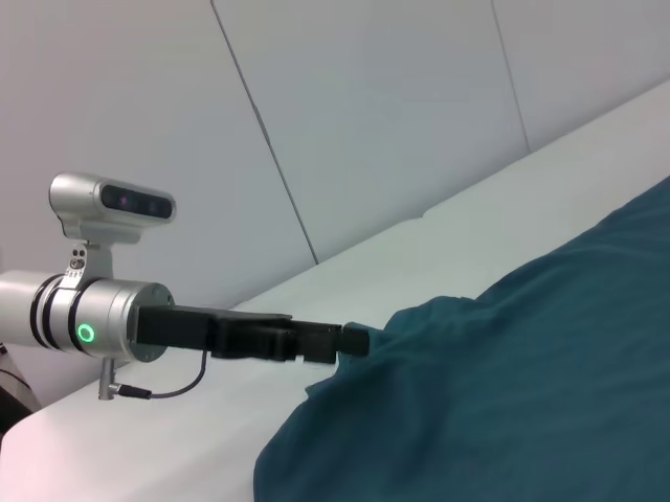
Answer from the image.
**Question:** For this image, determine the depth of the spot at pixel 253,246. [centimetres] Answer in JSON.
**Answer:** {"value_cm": 86.4}

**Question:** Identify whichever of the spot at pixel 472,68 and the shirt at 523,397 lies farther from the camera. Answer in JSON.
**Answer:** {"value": "spot at pixel 472,68"}

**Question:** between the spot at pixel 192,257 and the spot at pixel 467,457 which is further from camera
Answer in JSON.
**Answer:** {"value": "spot at pixel 192,257"}

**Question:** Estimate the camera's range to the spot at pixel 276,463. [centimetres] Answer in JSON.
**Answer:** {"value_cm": 49.2}

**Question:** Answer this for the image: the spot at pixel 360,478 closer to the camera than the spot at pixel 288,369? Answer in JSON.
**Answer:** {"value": true}

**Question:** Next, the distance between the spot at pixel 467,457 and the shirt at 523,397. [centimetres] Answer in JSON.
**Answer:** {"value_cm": 6.6}

